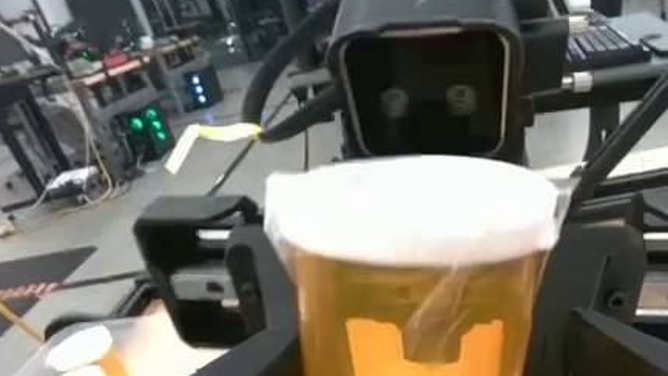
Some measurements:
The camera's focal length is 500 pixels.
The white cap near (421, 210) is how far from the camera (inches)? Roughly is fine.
About 3 in
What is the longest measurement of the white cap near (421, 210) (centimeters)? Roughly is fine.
About 4 cm
